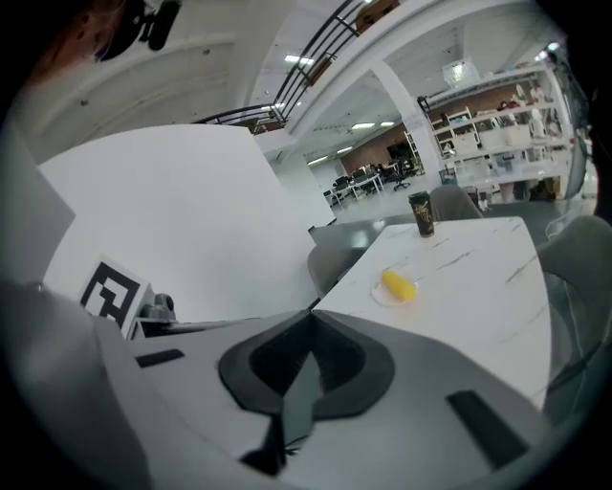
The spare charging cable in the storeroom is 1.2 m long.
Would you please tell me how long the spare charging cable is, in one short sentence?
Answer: The spare charging cable is 1.2 m long.
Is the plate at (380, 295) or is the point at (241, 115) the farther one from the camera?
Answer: The point at (241, 115).
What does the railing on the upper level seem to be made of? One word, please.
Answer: Metal
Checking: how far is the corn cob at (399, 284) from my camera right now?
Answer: 0.38 metres.
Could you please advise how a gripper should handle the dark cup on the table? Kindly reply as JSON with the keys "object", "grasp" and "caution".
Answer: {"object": "dark cup", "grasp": "hold it gently around the middle of its sides", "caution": "keep it upright in case it contains liquid"}
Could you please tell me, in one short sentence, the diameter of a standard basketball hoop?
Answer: A standard basketball hoop is 18 inches (about 46 cm) in diameter.
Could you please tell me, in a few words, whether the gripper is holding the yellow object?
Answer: No, not holding it.
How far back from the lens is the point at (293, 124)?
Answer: 2.60 metres.
